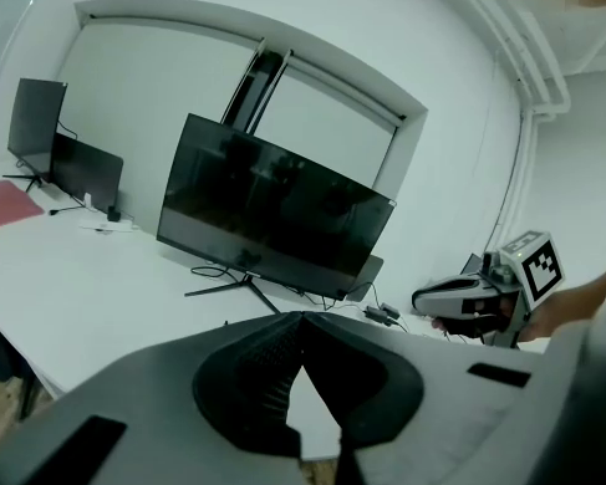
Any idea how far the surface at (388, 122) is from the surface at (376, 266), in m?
0.791
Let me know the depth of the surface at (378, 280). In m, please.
0.944
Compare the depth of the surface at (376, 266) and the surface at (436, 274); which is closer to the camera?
surface at (376, 266)
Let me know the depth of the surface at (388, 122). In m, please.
0.873
